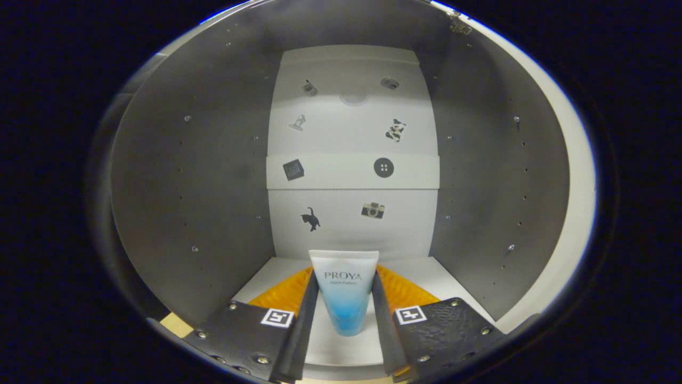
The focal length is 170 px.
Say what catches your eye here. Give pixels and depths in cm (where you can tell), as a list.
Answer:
- tube [344, 290]: 11.7 cm
- cabinet floor [427, 272]: 25.8 cm
- open cabinet [192, 181]

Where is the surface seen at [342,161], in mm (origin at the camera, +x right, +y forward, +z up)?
(-5, 317, 79)

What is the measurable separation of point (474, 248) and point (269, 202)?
1.219 feet

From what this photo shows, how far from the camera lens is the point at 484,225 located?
0.176 meters

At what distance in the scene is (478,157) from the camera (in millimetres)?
186

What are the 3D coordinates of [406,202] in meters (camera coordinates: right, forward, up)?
(0.120, 0.326, -0.008)

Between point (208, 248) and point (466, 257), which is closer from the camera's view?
point (208, 248)

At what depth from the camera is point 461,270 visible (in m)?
0.211

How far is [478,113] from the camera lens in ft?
0.529

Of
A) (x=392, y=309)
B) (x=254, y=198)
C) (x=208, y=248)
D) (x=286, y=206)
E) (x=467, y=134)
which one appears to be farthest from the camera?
(x=286, y=206)

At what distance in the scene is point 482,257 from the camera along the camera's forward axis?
16.9cm

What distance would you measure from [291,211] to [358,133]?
21.5cm

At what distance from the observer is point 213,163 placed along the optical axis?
0.169 meters

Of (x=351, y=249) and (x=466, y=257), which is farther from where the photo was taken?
(x=351, y=249)

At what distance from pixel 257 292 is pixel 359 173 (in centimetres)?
29.1

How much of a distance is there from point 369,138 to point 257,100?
231mm

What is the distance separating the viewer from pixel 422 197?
32.4 centimetres

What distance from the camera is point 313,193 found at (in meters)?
0.325
